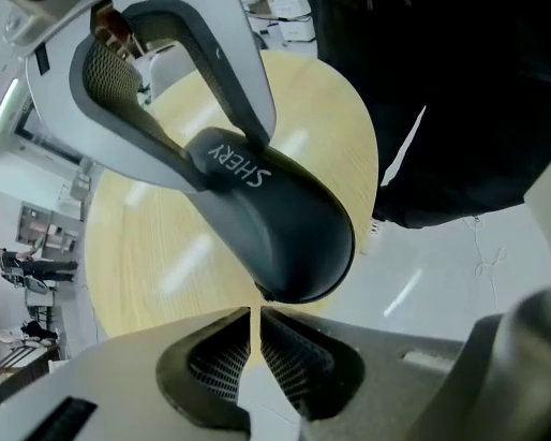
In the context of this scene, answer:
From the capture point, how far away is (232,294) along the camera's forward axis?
12.4 centimetres

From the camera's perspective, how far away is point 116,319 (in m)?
0.150

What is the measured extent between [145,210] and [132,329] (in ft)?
0.541

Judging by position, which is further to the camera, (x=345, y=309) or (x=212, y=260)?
(x=345, y=309)

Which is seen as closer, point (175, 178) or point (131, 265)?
point (175, 178)

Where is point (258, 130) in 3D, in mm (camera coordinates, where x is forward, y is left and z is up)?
(75, 8, 45)

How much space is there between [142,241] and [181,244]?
0.078m

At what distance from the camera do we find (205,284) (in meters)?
0.132

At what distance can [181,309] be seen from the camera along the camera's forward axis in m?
0.130

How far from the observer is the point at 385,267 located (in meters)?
0.717

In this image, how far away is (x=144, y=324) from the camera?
13.6 centimetres

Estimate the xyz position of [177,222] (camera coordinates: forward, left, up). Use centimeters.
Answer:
(16.1, 10.8, -0.2)

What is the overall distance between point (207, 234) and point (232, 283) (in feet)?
0.175

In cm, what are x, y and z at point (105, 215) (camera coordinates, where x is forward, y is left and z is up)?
(22.4, 33.6, 1.4)

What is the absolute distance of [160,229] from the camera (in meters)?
0.166

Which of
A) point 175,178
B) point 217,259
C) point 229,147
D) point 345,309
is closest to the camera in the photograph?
point 175,178

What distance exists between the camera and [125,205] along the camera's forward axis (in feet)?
0.672

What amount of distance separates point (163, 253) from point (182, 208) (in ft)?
0.184

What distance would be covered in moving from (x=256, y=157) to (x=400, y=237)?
923mm

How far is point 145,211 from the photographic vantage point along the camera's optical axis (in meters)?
0.183

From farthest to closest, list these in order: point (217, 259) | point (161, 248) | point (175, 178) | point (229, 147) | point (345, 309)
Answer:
point (345, 309) → point (161, 248) → point (217, 259) → point (229, 147) → point (175, 178)

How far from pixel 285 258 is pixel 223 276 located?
0.075m

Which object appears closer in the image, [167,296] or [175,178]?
[175,178]
